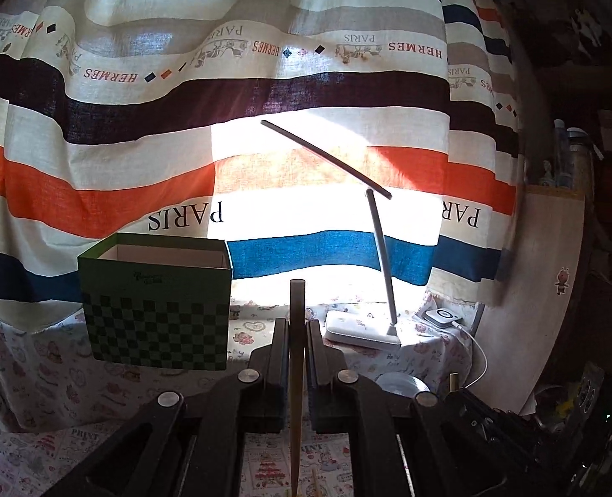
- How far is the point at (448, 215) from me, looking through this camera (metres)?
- approx. 0.430 m
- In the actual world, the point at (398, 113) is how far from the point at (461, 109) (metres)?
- approx. 0.169 m
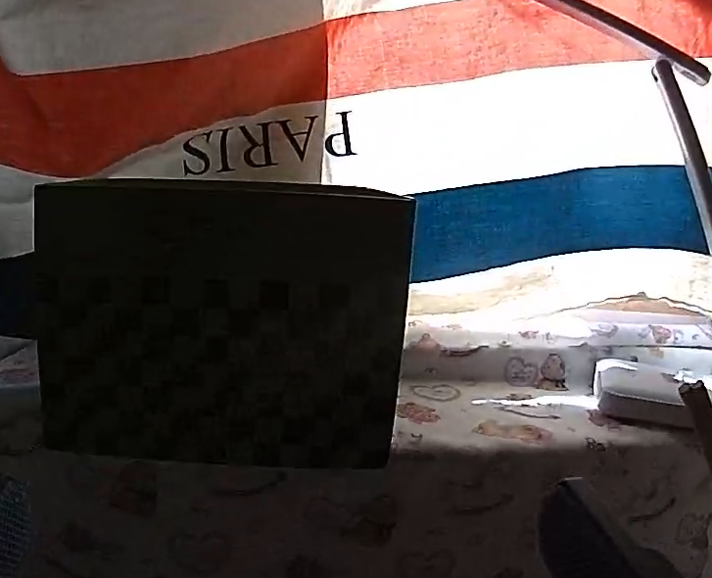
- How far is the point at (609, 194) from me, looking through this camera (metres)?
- approx. 0.426 m
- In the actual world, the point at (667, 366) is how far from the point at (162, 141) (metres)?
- approx. 0.409 m
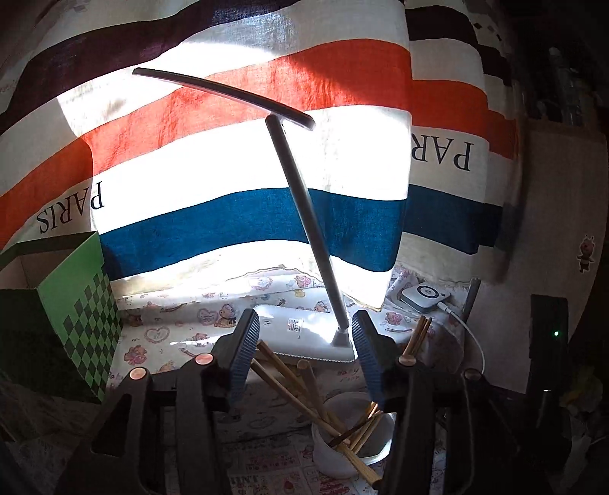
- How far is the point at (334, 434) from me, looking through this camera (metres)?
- approx. 0.190 m
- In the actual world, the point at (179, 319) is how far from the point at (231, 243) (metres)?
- approx. 0.122 m
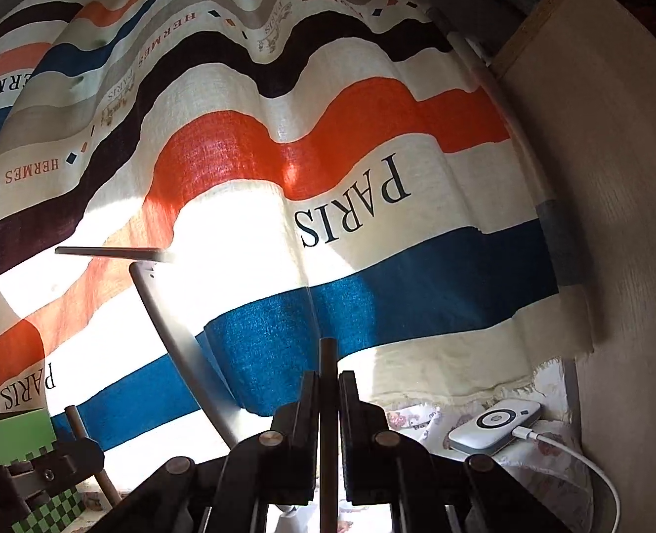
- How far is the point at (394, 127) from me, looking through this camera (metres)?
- approx. 0.203 m
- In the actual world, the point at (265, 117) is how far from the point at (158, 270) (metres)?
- approx. 0.169 m
